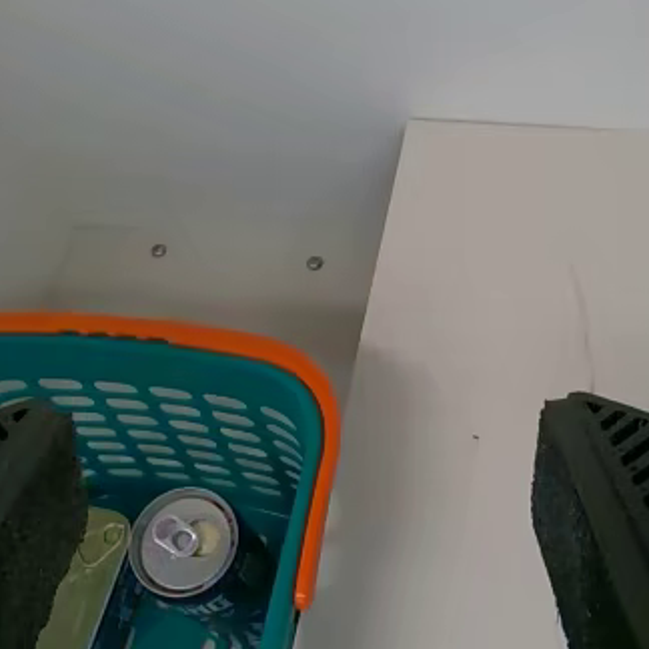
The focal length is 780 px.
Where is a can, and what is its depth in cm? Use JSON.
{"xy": [197, 559], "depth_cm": 37.5}
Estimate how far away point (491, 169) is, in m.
0.485
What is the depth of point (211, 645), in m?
0.502
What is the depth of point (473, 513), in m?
0.384
